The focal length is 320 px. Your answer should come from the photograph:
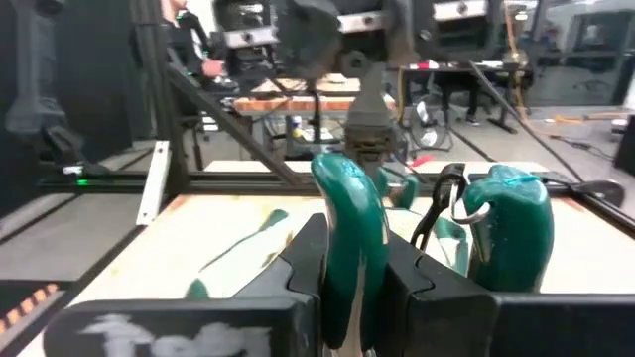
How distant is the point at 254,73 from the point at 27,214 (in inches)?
111.55

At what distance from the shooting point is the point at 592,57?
4099mm

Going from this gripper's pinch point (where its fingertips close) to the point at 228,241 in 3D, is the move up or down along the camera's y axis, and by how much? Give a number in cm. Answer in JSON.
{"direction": "down", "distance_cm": 7.6}

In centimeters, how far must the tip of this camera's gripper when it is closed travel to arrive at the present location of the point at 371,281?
4.3

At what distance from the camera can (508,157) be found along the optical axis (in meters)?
3.111

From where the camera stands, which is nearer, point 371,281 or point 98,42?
point 371,281

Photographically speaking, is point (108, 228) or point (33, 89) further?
point (108, 228)

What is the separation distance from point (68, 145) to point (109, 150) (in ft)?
9.853

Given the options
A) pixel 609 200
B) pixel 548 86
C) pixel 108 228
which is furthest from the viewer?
pixel 548 86

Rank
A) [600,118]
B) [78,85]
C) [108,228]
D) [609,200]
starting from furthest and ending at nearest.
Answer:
[600,118], [78,85], [108,228], [609,200]

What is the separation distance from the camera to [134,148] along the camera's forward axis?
346.1 centimetres

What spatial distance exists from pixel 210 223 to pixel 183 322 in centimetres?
50.3

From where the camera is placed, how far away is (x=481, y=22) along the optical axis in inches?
8.19

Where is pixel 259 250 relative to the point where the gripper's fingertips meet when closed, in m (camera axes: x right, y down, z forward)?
(-0.046, 0.028, 0.095)

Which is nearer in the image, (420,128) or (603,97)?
(420,128)

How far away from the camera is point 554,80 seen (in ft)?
14.113

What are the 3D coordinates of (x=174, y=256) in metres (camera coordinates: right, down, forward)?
(-0.192, 0.108, 0.436)

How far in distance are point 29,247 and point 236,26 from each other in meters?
2.381

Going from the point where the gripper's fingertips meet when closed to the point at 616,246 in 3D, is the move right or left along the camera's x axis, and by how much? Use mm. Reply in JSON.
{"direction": "right", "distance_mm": 404}

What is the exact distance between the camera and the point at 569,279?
38.4 centimetres

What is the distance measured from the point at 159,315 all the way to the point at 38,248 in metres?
2.463

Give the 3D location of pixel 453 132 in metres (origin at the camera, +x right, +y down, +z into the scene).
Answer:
(1.635, -0.522, 3.822)

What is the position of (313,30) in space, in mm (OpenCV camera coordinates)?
(-2, -89, 195)

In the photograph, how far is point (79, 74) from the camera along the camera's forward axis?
277.4 centimetres

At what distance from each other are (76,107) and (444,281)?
3467 millimetres

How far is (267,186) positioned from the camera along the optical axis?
1.984 feet

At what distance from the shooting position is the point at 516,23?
13.877 ft
